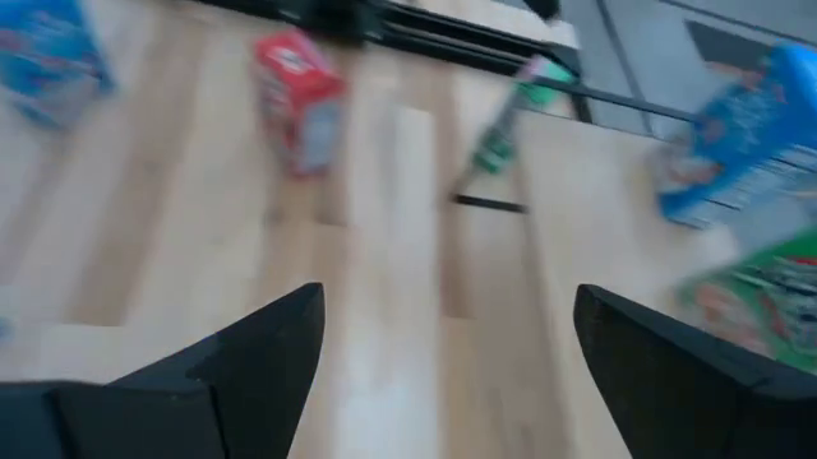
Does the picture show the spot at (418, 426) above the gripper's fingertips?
No.
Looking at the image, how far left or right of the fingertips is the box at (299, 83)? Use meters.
The side-to-side move that centers the gripper on the box at (299, 83) is 0.103 m to the left.
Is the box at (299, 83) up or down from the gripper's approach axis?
In gripper coordinates, pointing straight at the box at (299, 83) requires the gripper to move up.
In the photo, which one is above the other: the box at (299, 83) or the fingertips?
The box at (299, 83) appears above the fingertips in the photo.
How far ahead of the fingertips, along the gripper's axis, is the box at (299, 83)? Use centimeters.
Along the tool axis, the box at (299, 83) sits beyond the tool tip by 25.9 cm.
